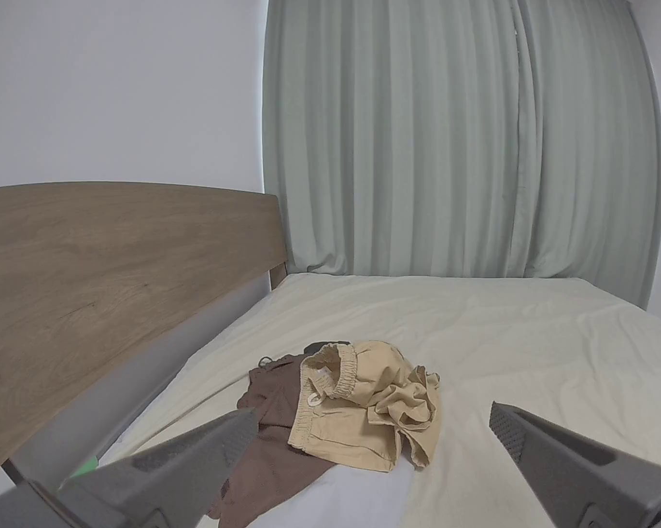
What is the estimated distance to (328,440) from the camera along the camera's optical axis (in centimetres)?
33.4

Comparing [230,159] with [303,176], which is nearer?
[230,159]

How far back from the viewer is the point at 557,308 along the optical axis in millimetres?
798

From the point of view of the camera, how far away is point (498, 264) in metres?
1.35

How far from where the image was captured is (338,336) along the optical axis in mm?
746

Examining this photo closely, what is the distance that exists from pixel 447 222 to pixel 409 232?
234 millimetres

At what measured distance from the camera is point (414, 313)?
89.6 centimetres

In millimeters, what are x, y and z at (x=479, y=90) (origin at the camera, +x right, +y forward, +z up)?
(825, 1145, 1044)

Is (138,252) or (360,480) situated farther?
(138,252)

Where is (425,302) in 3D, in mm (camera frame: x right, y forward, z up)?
(397, 997, -161)

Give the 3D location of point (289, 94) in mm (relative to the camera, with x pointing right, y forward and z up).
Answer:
(-252, 1284, 957)

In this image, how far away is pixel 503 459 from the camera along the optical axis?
27.5cm

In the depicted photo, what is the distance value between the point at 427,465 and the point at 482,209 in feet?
4.67

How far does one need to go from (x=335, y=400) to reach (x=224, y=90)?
130.0 cm

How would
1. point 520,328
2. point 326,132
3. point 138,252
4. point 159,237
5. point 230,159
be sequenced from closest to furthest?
1. point 138,252
2. point 159,237
3. point 520,328
4. point 230,159
5. point 326,132

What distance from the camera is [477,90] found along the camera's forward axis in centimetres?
114.5

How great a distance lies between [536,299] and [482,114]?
108.2 cm

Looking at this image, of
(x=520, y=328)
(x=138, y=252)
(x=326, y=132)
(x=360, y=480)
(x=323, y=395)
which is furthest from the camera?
(x=326, y=132)

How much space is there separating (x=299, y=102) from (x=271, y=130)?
0.22 meters

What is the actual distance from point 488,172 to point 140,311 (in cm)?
167.1

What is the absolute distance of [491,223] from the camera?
1302 millimetres

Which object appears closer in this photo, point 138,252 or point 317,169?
point 138,252

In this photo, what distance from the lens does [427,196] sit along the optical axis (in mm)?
1341
